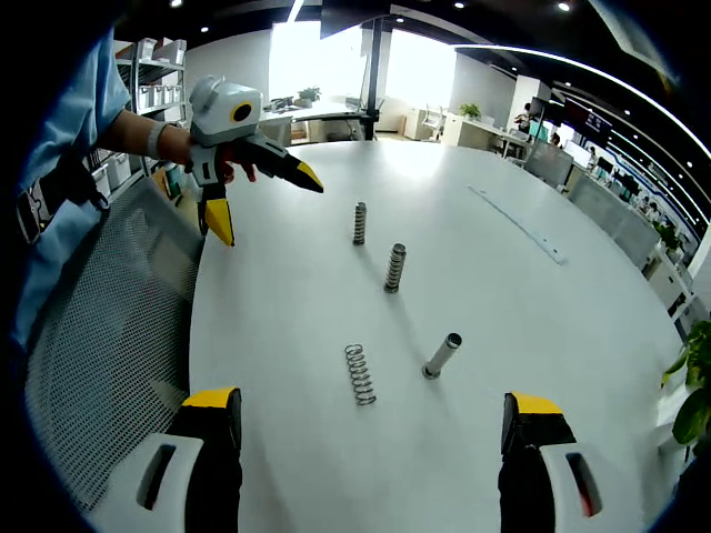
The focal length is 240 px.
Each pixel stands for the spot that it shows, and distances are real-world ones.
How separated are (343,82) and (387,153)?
379.7cm

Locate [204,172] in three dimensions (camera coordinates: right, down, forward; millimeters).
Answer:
(-162, -113, 178)

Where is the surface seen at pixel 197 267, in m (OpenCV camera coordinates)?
(-0.267, -0.028, 0.304)

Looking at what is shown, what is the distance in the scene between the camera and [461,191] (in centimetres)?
49.2

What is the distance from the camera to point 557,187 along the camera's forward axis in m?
1.57

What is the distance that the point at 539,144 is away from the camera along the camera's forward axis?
161.8 centimetres

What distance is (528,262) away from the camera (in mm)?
329

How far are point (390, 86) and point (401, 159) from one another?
4310 mm

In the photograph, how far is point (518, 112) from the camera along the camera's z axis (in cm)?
300.3

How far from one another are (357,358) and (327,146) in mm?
720

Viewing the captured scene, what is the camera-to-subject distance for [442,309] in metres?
0.25

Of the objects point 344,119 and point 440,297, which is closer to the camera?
point 440,297

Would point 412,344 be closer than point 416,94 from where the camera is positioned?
Yes

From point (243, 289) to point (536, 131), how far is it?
165.91 inches

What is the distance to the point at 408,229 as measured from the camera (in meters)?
0.35

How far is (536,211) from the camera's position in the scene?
493 millimetres

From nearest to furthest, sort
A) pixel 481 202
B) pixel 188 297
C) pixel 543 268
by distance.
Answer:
pixel 188 297 → pixel 543 268 → pixel 481 202
